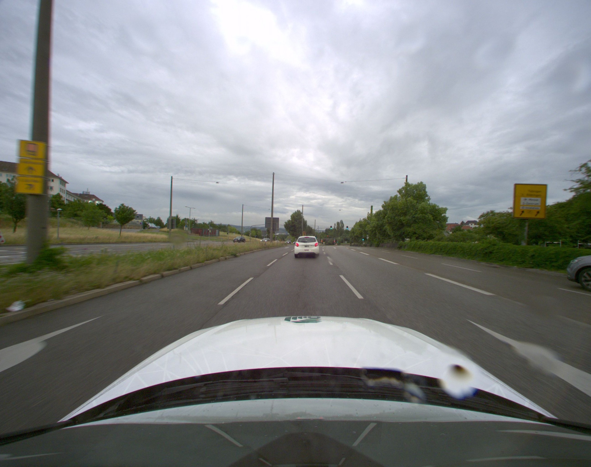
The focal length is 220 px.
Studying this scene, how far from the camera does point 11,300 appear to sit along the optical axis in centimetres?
427

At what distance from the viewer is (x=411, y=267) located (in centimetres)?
1004

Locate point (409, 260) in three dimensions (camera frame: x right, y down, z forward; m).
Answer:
(6.70, 1.69, 13.50)

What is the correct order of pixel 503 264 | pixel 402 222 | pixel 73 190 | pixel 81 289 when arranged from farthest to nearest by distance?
pixel 402 222 > pixel 503 264 > pixel 73 190 > pixel 81 289

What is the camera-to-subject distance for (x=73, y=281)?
5.43 meters

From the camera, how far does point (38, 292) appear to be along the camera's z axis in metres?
4.48

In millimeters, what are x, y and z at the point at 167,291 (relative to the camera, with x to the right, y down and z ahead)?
(-3507, 1562, 5849)

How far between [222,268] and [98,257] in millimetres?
4202

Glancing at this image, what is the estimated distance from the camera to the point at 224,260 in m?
13.0

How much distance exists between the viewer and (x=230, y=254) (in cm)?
1522

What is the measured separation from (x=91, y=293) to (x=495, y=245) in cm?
1915

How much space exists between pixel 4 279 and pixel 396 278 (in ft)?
32.5

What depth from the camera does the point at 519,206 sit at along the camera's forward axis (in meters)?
12.8

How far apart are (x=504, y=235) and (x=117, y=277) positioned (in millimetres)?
22143

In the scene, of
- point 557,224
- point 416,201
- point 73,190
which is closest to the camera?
point 73,190

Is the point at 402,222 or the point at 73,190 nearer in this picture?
the point at 73,190

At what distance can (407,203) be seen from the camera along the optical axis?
30654 mm

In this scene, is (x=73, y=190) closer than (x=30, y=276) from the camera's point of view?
No

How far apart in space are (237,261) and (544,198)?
17.9 m

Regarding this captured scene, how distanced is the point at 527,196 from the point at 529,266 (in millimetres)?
4305

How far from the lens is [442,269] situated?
31.7 ft

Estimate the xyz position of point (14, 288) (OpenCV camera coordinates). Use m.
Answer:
(-5.93, 1.16, 4.61)
